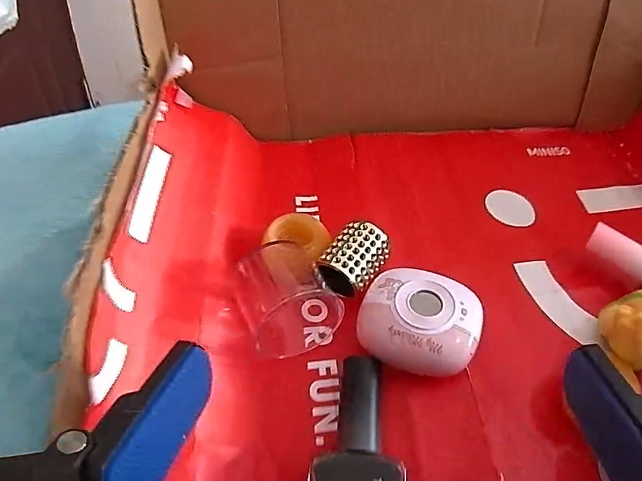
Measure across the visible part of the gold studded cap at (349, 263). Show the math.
Real span ≈ 3.6 cm
Edges: (330, 289), (377, 226)
Span in the image = √((377 − 330)² + (289 − 226)²) = 79 px
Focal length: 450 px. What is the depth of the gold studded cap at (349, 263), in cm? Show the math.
Depth = focal length × real span / span in the image = 450 × 3.6 / 79 = 20.5 cm
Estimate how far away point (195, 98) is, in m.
0.255
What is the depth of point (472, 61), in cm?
27.2
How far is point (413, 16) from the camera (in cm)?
24.5
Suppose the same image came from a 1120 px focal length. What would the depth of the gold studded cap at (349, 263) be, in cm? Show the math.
Depth = focal length × real span / span in the image = 1120 × 3.6 / 79 = 51.0 cm
